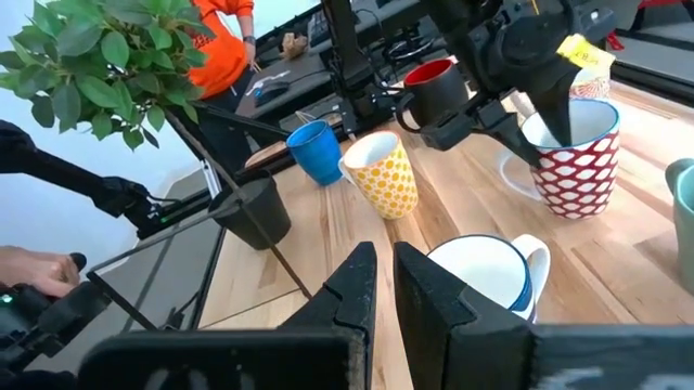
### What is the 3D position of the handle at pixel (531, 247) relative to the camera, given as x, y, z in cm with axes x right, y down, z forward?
(13.8, 4.0, 27.3)

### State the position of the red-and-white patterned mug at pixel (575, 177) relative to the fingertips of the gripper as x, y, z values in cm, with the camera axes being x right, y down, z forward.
(20.3, -3.7, 23.0)

